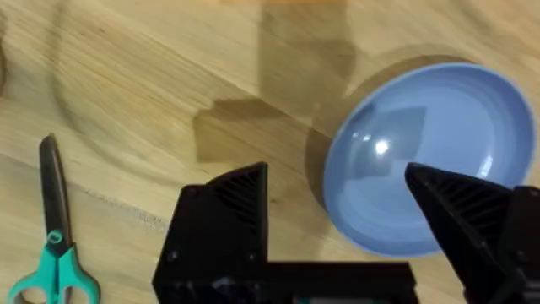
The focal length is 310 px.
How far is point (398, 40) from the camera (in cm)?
23.1
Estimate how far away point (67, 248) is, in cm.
27.0
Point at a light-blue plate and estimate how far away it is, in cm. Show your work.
Pixel: (445, 118)
Endpoints: (337, 227), (511, 84)
Apparent size = √((511 − 337)² + (227 − 84)²) = 225 px
Actual size ≈ 17.4 cm
Distance from the camera = focal length × actual size ÷ apparent size = 310 × 17.4 ÷ 225 = 24.0 cm
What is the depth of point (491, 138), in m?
0.271
